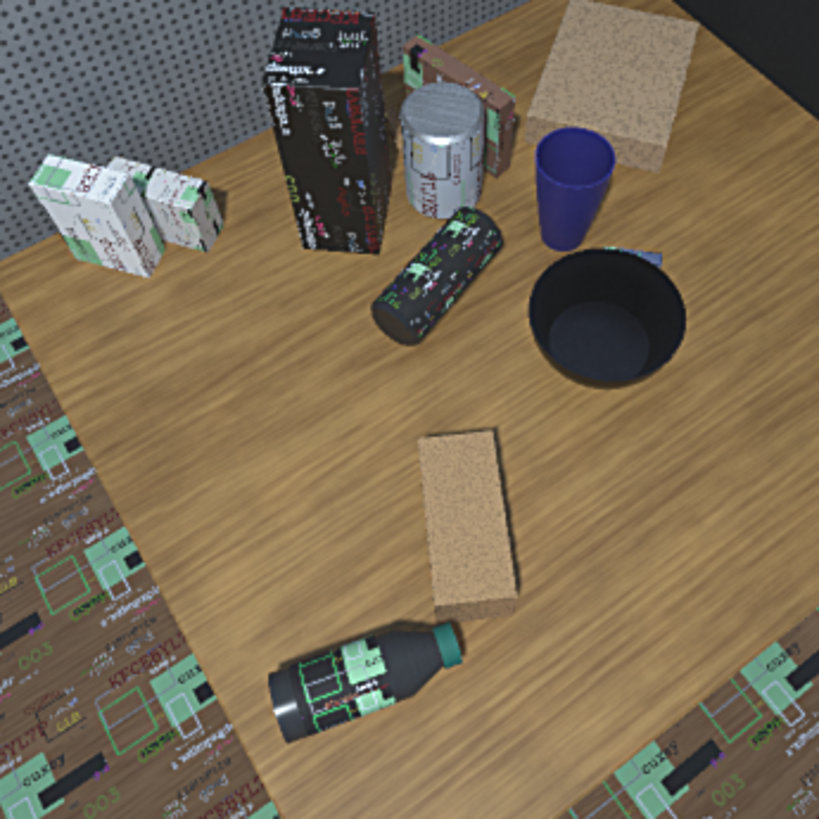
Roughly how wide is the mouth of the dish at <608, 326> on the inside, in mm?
128
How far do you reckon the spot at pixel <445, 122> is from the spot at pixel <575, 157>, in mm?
122
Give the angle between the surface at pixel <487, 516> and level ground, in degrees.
0
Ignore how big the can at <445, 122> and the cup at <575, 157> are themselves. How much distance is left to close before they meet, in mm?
53
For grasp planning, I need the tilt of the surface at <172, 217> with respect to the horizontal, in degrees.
89
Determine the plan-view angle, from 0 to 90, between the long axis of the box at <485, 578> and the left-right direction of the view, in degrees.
85
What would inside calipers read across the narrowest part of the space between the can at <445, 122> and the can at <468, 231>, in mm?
15
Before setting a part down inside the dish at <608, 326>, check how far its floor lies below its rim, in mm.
51
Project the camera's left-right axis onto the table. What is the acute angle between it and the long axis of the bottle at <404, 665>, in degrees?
19
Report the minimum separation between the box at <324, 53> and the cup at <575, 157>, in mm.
135
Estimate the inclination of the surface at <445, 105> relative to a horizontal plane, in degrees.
0
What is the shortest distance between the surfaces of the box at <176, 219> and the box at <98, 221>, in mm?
9
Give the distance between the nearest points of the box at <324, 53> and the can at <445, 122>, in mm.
15
